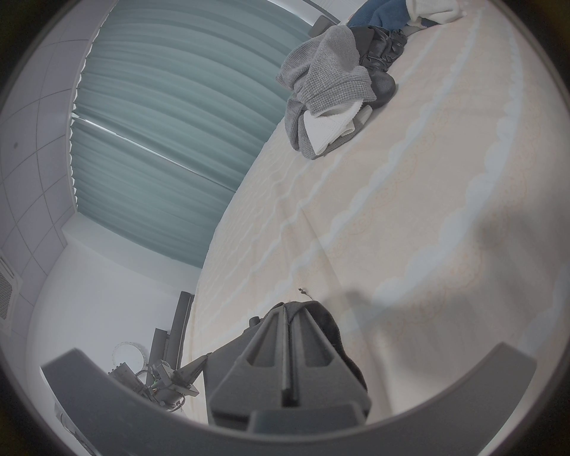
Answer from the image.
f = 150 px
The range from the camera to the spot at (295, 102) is 243mm.
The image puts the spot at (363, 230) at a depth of 116mm.
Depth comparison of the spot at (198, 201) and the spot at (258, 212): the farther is the spot at (198, 201).
